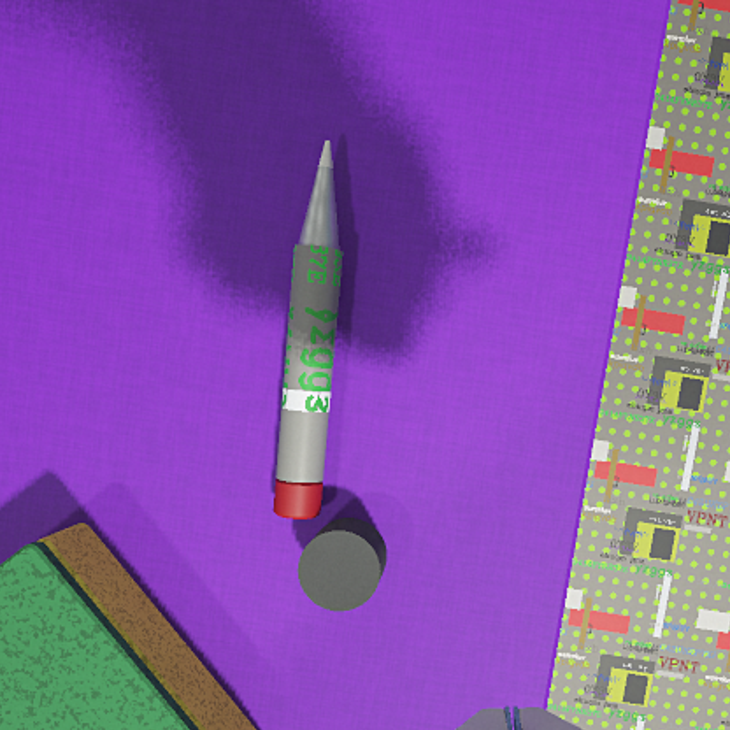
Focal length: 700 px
How much farther forward along the approach axis is the sponge @ [78, 702] than the fingertips in m? Reply in plain English.
=> Around 0.089 m to go.
In the image, to point at the marker, up or down for the end effector? Reply in plain English.
=> Go up.
What 3D move, in the hand's own frame, puts the fingertips on pixel [223, 486] in m? Reply in plain English.
=> Pixel [223, 486] is 0.098 m to the left, 0.023 m up and 0.124 m forward.
From the camera, how far is the cap in m? Reply in plain English.
=> 0.243 m from the camera.
Quick one: lateral offset from the jaws to the sponge @ [78, 702] in m? Reply in plain English.
=> Close to 0.137 m to the left.
Am I, at my fingertips, closer than 0.29 m to pixel [278, 648]? (yes/no)
=> Yes.
